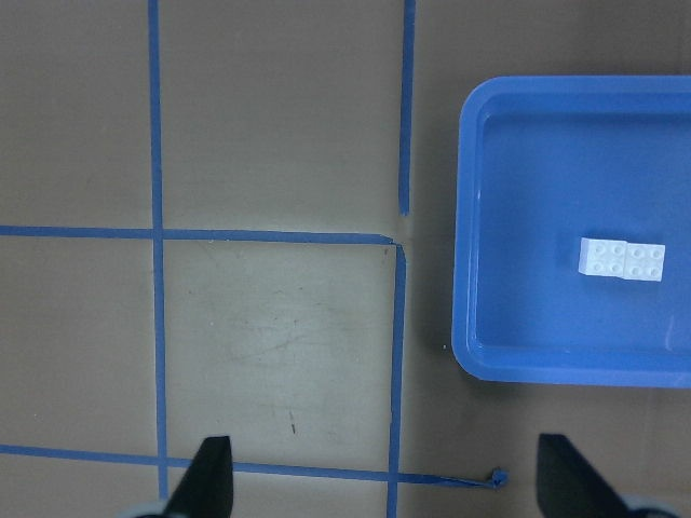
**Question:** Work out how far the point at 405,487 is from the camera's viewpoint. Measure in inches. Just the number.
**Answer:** 19.9

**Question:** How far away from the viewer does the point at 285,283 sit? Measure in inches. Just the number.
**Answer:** 19.5

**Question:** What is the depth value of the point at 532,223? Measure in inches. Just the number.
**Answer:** 18.3

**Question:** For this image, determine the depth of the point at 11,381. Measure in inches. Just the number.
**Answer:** 21.0

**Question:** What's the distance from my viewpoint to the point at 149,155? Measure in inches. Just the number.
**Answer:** 19.4

